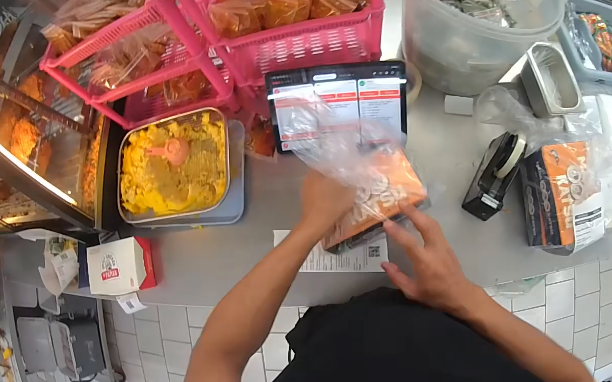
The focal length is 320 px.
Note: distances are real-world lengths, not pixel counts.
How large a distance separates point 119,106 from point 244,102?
0.366 metres

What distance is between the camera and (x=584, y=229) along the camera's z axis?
0.360 metres

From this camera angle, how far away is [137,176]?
615 mm

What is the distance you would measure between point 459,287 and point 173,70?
1.879 feet

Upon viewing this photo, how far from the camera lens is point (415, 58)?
0.562 m

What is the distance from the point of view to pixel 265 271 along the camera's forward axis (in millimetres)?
393

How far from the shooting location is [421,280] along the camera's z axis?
1.213 ft

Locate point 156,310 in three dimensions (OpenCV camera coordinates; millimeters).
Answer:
(-878, 662, 1555)

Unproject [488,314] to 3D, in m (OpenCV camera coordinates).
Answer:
(0.229, 0.162, 0.332)

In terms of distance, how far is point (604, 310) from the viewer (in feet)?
3.377

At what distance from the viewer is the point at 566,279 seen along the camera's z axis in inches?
43.99

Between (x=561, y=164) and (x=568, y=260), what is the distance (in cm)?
23.7

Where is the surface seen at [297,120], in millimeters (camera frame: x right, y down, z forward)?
(-12, -96, 425)

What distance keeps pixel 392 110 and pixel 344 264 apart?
0.295m

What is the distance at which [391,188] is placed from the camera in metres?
0.447

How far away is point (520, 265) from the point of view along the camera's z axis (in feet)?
1.737

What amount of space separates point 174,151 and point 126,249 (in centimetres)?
23.8
